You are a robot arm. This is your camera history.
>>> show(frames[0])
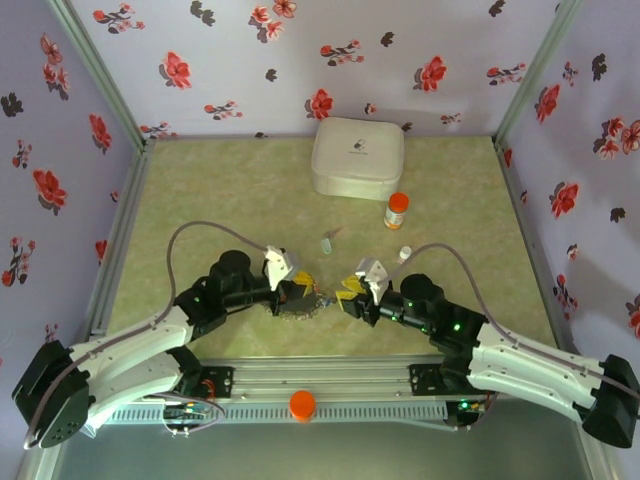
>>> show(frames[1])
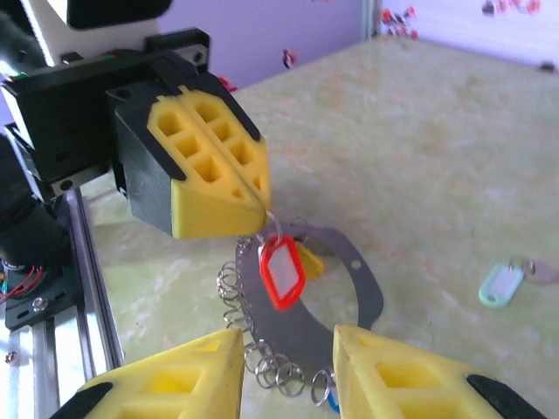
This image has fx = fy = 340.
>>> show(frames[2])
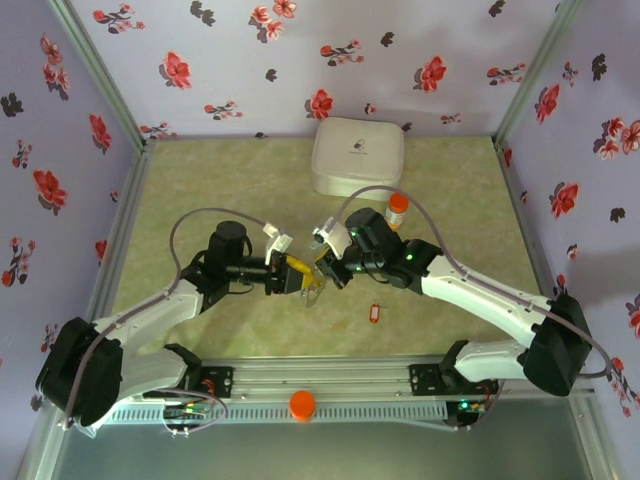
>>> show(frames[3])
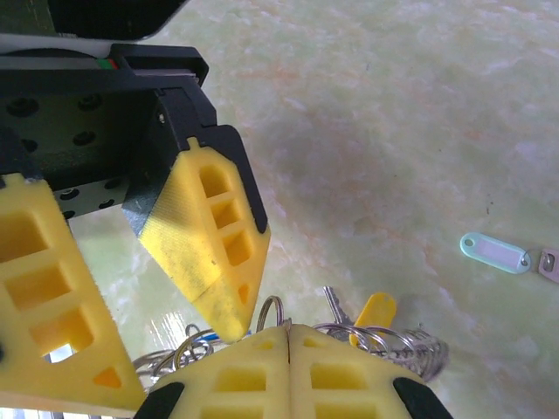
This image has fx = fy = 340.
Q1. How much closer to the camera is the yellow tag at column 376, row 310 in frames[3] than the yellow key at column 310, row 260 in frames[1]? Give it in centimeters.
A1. 8.2 centimeters

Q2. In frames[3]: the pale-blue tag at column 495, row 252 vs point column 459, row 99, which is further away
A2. point column 459, row 99

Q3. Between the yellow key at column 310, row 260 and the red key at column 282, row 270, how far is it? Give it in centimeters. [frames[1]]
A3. approximately 19.0 centimeters

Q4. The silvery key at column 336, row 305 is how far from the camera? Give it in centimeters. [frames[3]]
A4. approximately 27.0 centimeters

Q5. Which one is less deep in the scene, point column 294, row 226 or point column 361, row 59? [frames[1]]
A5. point column 294, row 226

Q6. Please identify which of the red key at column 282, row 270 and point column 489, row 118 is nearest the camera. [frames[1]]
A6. the red key at column 282, row 270

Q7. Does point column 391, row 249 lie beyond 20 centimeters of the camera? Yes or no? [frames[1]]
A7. yes

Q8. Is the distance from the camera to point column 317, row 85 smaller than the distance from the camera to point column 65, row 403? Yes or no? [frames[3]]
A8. no

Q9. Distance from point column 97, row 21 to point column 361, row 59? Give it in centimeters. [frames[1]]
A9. approximately 65.4 centimeters

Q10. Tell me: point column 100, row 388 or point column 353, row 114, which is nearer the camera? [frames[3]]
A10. point column 100, row 388

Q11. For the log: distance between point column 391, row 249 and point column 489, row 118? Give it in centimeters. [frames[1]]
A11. approximately 28.2 centimeters

